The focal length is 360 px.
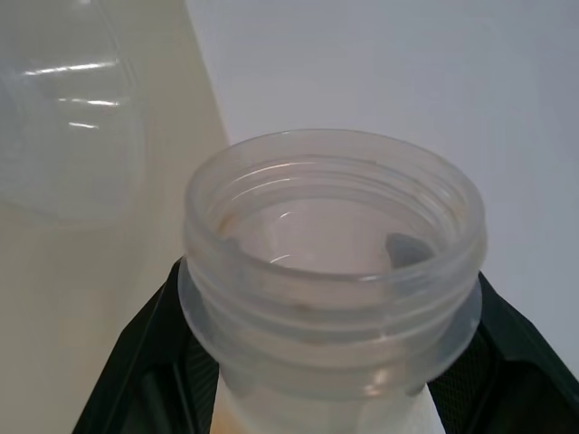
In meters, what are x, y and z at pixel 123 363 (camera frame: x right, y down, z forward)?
(-0.028, 0.025, 0.061)

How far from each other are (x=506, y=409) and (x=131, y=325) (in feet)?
0.228

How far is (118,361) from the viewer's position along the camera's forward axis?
62 mm

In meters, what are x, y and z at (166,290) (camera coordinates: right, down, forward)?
(-0.023, 0.015, 0.070)

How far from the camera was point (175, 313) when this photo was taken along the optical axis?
66mm

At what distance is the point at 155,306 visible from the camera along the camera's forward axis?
0.222ft

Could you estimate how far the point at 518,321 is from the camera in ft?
0.217

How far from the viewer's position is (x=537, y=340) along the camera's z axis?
0.064 meters

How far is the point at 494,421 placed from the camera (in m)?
0.064

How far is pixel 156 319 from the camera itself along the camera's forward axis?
0.066m

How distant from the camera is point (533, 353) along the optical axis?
0.199 feet

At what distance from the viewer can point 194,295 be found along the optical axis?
6.9cm

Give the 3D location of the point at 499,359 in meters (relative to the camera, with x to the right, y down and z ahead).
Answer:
(0.037, 0.024, 0.060)
